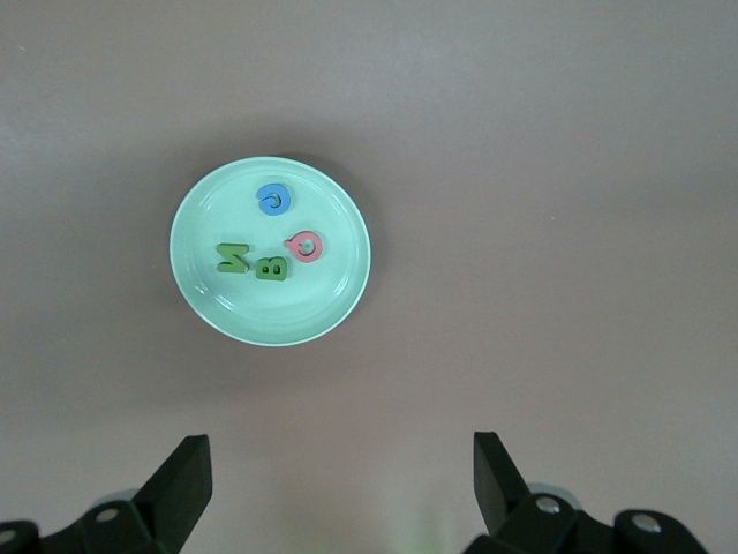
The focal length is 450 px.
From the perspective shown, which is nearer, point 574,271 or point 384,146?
point 384,146

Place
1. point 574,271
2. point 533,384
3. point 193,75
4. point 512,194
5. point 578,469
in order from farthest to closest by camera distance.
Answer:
point 578,469 > point 533,384 > point 574,271 > point 512,194 > point 193,75

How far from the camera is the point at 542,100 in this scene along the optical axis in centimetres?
43.1

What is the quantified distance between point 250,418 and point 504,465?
46.9 centimetres

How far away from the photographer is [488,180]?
1.494 feet

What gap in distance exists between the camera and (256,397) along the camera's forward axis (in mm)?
528

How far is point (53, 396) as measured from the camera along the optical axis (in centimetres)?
51.0

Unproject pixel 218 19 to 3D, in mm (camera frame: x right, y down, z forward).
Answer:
(-135, -229, 389)

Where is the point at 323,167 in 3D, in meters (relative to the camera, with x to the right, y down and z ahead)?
(-0.048, -0.110, 0.441)

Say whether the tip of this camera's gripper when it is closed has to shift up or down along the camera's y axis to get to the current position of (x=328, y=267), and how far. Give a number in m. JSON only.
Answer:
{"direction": "up", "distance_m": 0.072}

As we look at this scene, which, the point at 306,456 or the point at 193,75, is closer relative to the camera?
the point at 193,75

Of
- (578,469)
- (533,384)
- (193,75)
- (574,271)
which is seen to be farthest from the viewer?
(578,469)

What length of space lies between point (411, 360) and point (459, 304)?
0.088m

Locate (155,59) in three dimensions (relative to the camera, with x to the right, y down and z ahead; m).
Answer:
(-0.195, -0.197, 0.397)

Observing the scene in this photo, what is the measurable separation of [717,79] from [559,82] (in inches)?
6.25

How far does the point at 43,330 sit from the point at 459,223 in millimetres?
464

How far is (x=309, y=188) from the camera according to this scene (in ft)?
1.452

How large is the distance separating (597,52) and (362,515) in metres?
0.613

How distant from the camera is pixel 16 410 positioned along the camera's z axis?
0.513 meters

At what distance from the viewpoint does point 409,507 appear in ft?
1.992

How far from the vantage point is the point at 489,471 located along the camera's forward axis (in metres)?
0.126

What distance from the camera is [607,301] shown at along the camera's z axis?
1.689 feet

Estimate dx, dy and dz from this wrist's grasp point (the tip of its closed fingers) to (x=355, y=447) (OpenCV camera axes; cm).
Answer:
(-1.0, 15.3, 40.0)

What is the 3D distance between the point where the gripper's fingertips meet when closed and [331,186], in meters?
0.314

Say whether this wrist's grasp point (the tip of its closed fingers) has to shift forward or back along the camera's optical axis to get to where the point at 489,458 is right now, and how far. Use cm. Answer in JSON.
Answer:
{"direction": "back", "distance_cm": 3.5}

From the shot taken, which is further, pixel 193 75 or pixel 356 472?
pixel 356 472
